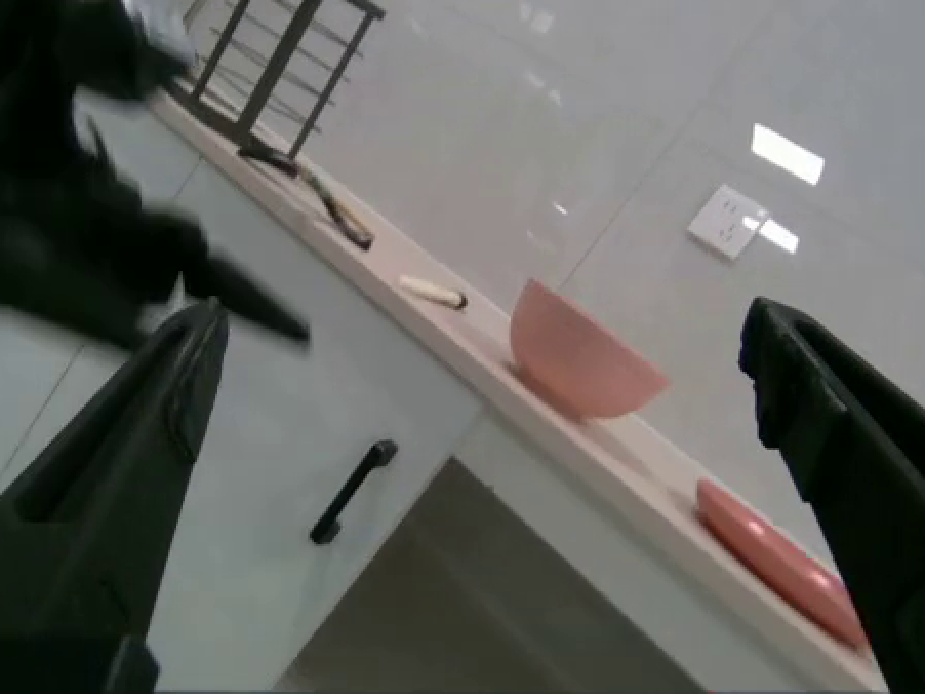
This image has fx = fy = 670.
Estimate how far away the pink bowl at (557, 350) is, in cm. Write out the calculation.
True size ≈ 12.1 cm
Endpoints: (514, 317), (634, 409)
Apparent size = √((634 − 514)² + (409 − 317)²) = 151 px
Depth = focal length × true size ÷ apparent size = 670 × 12.1 ÷ 151 = 53.7 cm
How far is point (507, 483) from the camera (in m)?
0.494
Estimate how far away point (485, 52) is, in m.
1.232
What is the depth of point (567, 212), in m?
1.116
